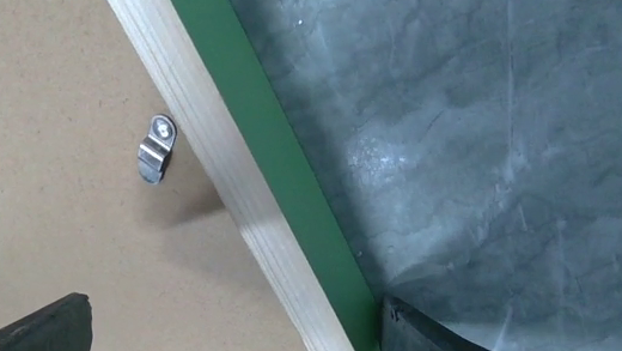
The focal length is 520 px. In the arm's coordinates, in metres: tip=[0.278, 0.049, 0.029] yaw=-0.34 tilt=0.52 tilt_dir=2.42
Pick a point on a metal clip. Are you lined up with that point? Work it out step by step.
Metal clip: pixel (156, 146)
Spot straight below the gripper: (259, 270)
Error right in the image ≈ -0.034 m
Error up in the image ≈ 0.034 m
Image right, in the arm's axes = (cos(yaw), sin(yaw)) = (cos(-0.34), sin(-0.34)) = (0.943, -0.333)
Image up, in the arm's axes = (-sin(yaw), cos(yaw)) = (0.333, 0.943)
Move = error right × image right + error up × image up = -0.034 × (0.943, -0.333) + 0.034 × (0.333, 0.943) = (-0.021, 0.043) m
Target = tip + move = (0.278, 0.049) + (-0.021, 0.043) = (0.257, 0.092) m
Distance to move = √((-0.021)² + 0.043²) = 0.048 m
Lined up (within 0.02 m)? 0.048 ≥ 0.02, so no
